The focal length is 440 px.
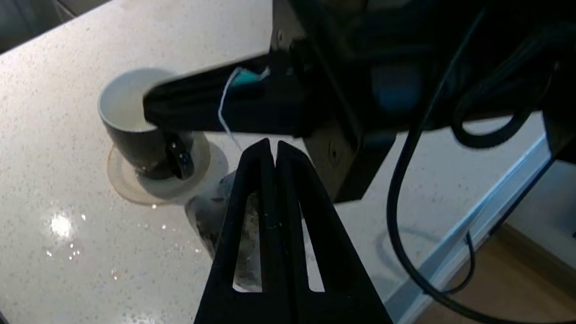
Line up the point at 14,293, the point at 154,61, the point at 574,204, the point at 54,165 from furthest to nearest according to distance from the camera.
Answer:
the point at 574,204, the point at 154,61, the point at 54,165, the point at 14,293

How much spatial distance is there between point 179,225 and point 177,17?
0.36 metres

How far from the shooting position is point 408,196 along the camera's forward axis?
18.67 inches

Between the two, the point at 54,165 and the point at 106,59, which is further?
the point at 106,59

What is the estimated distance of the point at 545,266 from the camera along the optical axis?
1.28 metres

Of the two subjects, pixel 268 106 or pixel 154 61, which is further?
pixel 154 61

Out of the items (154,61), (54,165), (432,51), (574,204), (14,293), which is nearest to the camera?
(432,51)

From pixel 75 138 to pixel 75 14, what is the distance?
2.899ft

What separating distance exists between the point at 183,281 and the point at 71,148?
223 mm

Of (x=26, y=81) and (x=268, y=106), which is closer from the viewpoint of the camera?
(x=268, y=106)

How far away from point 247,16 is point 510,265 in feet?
3.52

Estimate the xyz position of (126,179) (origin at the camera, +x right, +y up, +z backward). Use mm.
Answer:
(-180, -19, -467)

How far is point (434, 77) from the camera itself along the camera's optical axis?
0.21 meters

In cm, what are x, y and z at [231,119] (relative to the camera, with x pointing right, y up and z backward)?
(-2.9, 2.2, -21.9)

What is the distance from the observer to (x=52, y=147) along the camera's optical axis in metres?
0.49

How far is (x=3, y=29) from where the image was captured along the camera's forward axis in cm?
152.0

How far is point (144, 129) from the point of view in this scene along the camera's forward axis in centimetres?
38.9

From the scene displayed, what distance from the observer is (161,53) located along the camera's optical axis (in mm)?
598

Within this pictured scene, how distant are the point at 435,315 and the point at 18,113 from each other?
111.1 cm

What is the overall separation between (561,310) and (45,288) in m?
1.32

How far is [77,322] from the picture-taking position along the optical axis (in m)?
0.37

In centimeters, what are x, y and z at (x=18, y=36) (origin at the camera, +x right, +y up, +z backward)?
(-103.6, 48.7, -157.6)

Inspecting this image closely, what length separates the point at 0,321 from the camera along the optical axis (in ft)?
1.15
